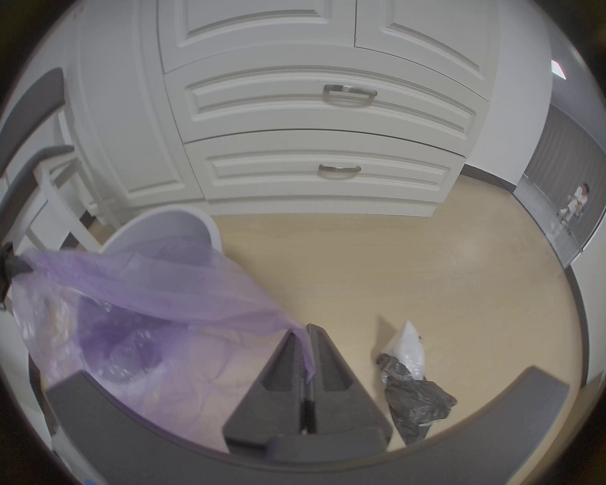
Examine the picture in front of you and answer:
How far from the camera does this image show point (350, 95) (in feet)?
0.836

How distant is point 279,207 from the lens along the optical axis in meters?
0.507

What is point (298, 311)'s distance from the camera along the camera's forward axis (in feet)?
1.098

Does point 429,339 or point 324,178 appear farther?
point 324,178

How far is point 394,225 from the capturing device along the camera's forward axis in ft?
1.659

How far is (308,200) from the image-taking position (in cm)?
48.8

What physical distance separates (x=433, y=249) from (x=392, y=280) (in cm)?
21.5

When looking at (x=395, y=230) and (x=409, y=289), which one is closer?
(x=409, y=289)

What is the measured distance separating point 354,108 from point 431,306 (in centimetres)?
49.2

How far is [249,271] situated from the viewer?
1.302 feet

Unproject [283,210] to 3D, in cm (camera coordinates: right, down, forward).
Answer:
(-6.2, -10.4, 52.0)

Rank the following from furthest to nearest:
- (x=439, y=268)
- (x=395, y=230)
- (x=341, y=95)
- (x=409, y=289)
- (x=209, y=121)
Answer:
(x=395, y=230), (x=439, y=268), (x=409, y=289), (x=209, y=121), (x=341, y=95)

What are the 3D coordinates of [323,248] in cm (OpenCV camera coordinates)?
(5.8, 1.6, 44.2)

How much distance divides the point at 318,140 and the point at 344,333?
1.394ft

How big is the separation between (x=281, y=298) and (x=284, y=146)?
0.352 m

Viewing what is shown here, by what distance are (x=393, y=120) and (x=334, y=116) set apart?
0.138m

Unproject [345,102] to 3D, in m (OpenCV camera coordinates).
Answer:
(0.088, -0.291, 0.269)

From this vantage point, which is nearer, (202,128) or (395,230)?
(202,128)

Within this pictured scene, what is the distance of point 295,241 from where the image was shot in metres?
0.459

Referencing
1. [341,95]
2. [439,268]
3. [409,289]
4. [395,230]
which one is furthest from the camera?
[395,230]

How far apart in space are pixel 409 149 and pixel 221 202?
1.837ft

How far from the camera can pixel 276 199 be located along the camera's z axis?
481mm

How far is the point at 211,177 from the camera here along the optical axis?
40.3 cm
